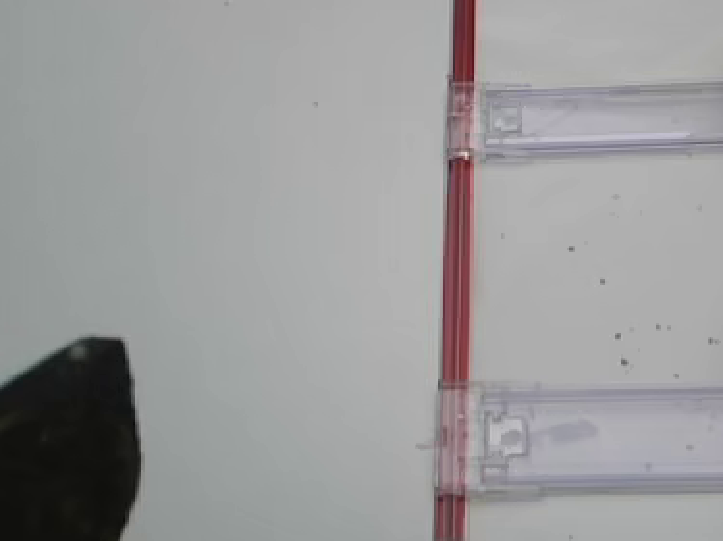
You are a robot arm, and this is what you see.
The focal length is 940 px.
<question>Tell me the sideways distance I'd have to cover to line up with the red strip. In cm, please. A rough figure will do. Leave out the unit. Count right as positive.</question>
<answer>-1</answer>
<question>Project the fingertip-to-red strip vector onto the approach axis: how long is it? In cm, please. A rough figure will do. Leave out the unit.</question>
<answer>24</answer>
